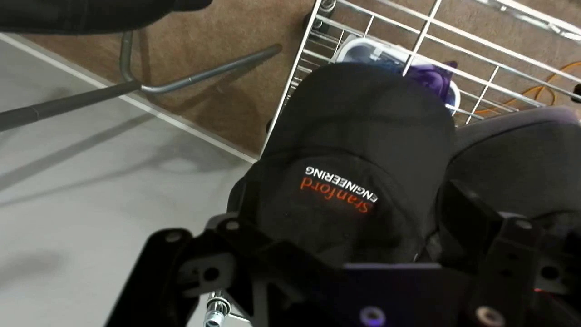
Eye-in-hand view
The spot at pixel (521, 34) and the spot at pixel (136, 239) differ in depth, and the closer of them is the spot at pixel (136, 239).
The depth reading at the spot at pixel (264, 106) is 1.31 meters.
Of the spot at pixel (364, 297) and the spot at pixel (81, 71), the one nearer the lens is the spot at pixel (364, 297).
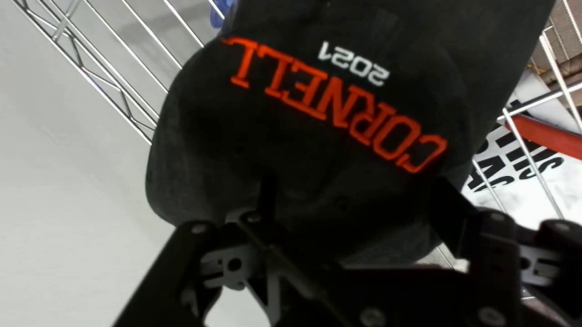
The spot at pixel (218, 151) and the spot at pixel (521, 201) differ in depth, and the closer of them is the spot at pixel (218, 151).
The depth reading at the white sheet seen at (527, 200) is 0.52 meters.
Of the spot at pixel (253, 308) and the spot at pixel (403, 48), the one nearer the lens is the spot at pixel (403, 48).
